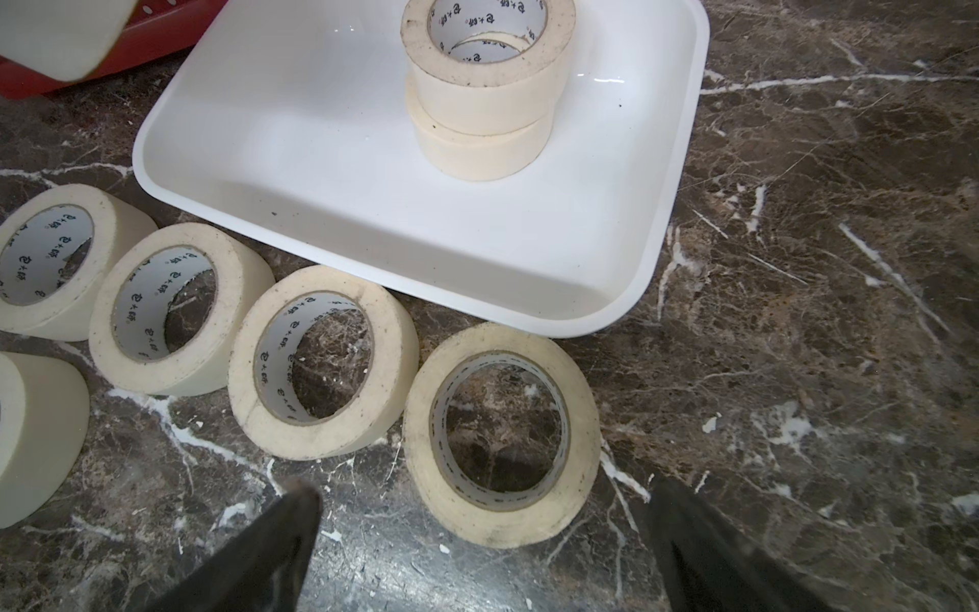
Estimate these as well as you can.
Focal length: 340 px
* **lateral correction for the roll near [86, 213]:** left
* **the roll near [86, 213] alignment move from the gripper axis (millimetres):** left: 323 and up: 26
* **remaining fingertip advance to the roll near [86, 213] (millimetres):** 209
